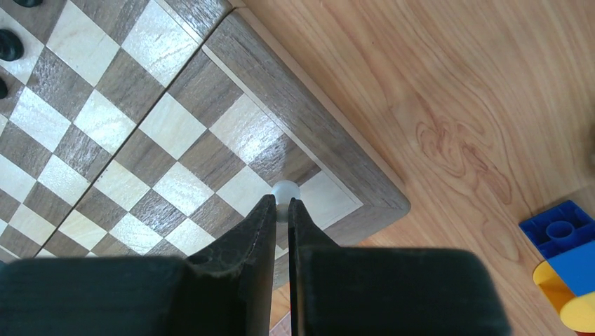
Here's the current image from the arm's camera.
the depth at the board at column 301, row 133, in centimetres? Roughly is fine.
about 16 cm
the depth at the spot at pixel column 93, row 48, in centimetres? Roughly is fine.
about 15 cm
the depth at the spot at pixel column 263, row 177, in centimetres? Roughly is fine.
about 18 cm
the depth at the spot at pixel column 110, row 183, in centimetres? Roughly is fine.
about 19 cm
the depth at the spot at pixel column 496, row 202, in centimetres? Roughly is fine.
about 19 cm
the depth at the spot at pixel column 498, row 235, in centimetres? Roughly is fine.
about 20 cm
